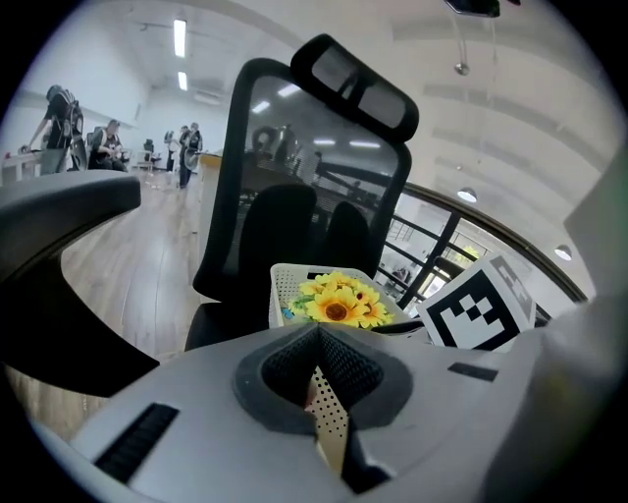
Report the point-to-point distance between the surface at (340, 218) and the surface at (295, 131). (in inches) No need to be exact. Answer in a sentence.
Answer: The distance of the surface at (340, 218) from the surface at (295, 131) is about 9 inches.
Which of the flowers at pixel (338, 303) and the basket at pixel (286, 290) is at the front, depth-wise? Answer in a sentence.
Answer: Between the flowers at pixel (338, 303) and the basket at pixel (286, 290), the one that comes first in depth is the flowers.
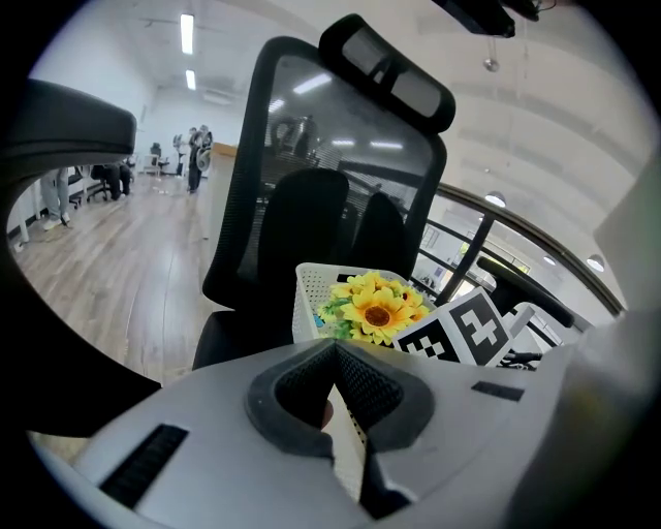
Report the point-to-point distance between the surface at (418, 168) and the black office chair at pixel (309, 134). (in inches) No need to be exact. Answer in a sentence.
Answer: The distance of the surface at (418, 168) from the black office chair at pixel (309, 134) is about 12 inches.
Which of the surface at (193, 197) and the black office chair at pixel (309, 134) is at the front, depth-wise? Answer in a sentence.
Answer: Between the surface at (193, 197) and the black office chair at pixel (309, 134), the one that comes first in depth is the black office chair at pixel (309, 134).
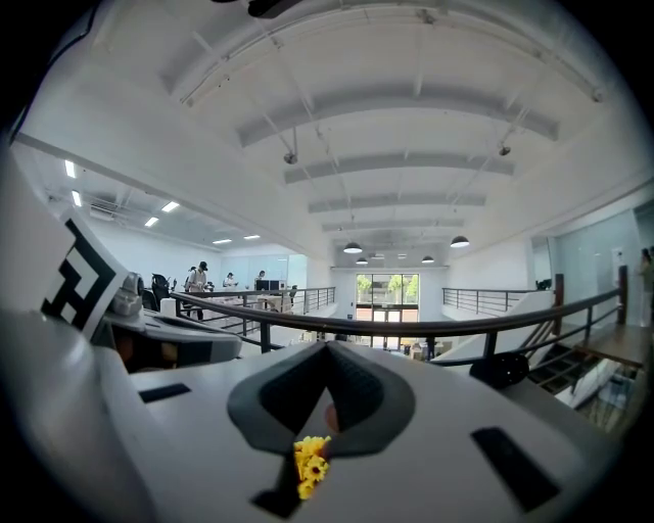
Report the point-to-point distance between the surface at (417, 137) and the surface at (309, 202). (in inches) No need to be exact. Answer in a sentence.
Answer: The distance of the surface at (417, 137) from the surface at (309, 202) is about 138 inches.
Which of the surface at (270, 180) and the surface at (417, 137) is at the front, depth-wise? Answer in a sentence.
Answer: Between the surface at (270, 180) and the surface at (417, 137), the one that comes first in depth is the surface at (417, 137).
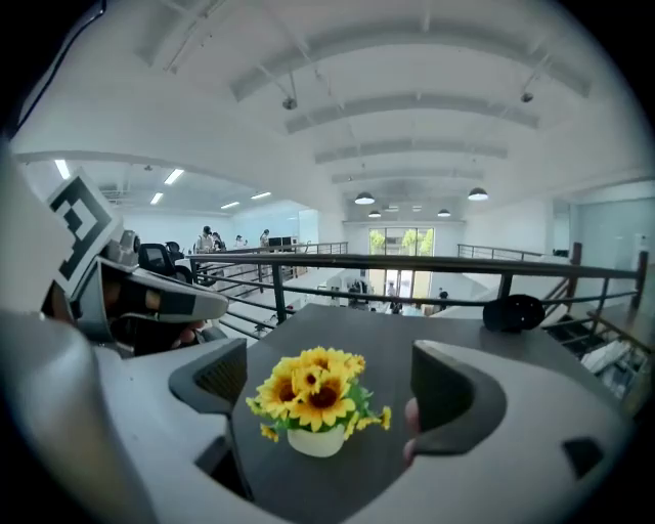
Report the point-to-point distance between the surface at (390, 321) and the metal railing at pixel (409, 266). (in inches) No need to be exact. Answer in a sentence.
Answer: The distance of the surface at (390, 321) from the metal railing at pixel (409, 266) is about 12 inches.
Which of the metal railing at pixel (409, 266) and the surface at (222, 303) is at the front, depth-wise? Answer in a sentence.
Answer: Between the metal railing at pixel (409, 266) and the surface at (222, 303), the one that comes first in depth is the surface at (222, 303).
